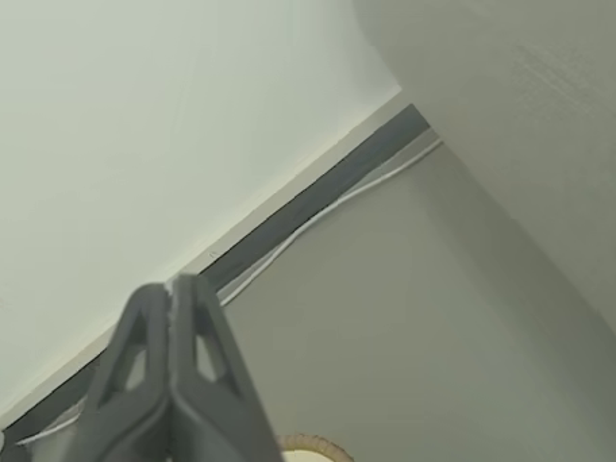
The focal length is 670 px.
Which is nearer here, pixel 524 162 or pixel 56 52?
pixel 524 162

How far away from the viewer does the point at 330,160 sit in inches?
32.81

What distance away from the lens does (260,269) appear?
34.78 inches

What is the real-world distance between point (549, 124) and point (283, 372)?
0.518m

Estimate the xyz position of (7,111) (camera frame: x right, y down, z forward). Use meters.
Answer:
(-0.324, -0.132, 0.673)

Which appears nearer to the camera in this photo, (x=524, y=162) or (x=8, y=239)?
(x=524, y=162)

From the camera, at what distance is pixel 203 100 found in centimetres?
74.4

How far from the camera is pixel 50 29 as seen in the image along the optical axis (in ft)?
2.089

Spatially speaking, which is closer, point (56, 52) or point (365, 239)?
point (56, 52)

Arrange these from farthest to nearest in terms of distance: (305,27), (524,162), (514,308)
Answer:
(305,27) → (514,308) → (524,162)

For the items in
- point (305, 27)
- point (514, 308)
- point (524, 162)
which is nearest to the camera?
point (524, 162)

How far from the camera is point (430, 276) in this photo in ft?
2.350

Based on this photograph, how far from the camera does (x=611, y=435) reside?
1.753ft

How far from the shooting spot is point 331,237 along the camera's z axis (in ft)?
2.761

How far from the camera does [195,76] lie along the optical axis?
72.2cm

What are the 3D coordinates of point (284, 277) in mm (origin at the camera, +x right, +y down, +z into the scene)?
(-33, 58, 848)

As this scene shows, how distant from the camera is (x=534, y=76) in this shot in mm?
304

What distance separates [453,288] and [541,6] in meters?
0.419

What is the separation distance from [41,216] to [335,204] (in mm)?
368

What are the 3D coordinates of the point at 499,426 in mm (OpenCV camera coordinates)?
(152, 160, 584)

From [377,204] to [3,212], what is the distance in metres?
0.448

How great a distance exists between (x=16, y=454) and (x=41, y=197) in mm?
443

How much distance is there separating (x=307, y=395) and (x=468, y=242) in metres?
0.227
